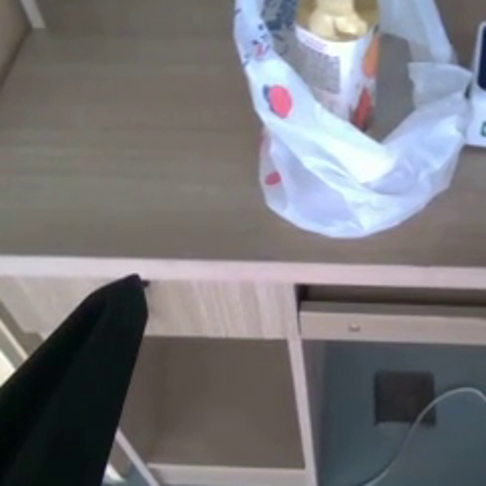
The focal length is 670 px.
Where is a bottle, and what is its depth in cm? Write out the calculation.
Pixel: (334, 29)
Endpoints: (298, 39), (378, 39)
Size in the image = 378 − 298 = 80 px
Actual size ≈ 6.6 cm
Depth = focal length × actual size / size in the image = 670 × 6.6 / 80 = 55.3 cm
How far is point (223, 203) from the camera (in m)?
0.595
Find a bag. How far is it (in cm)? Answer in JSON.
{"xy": [348, 185], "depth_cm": 51.5}
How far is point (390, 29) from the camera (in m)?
0.665
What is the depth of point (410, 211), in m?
0.542
